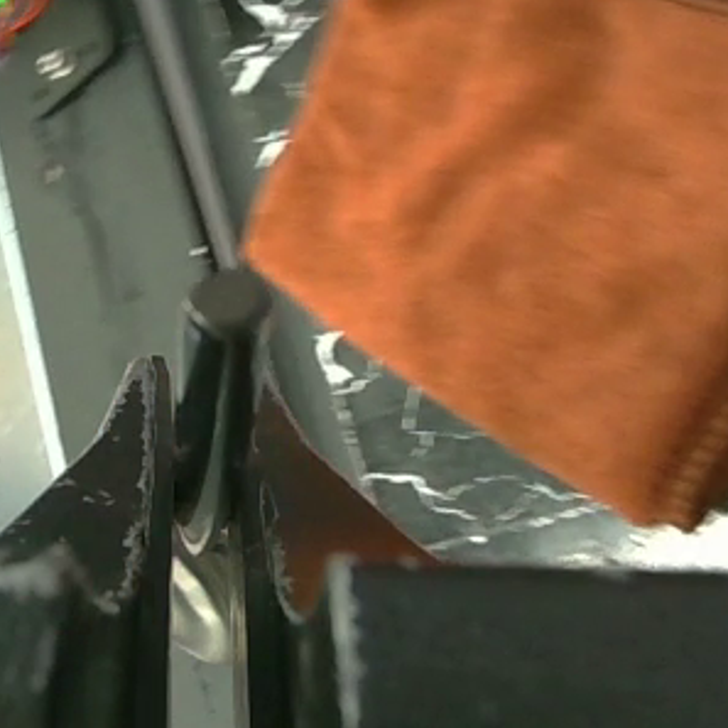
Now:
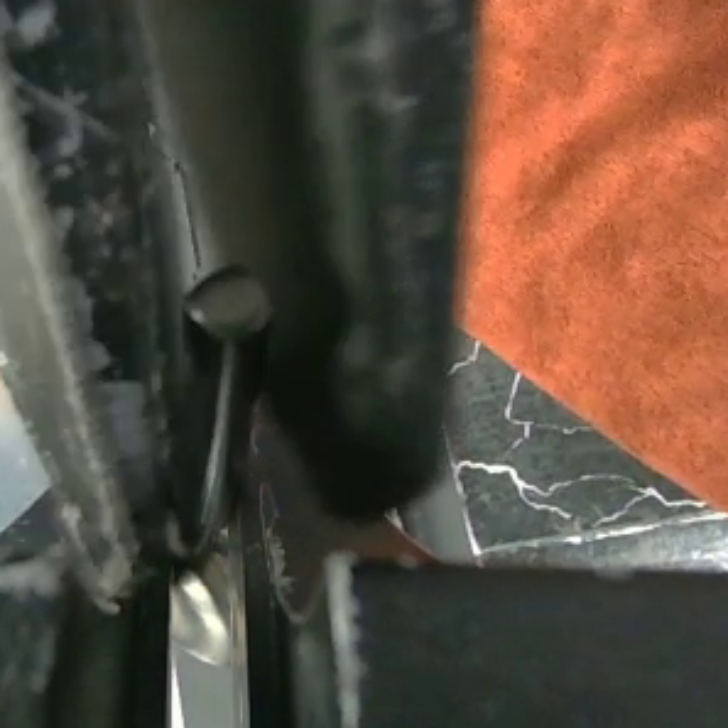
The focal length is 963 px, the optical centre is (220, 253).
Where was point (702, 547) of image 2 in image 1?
[591, 537]
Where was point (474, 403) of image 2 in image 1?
[377, 417]
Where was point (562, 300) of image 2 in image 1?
[446, 316]
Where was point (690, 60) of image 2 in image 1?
[540, 87]
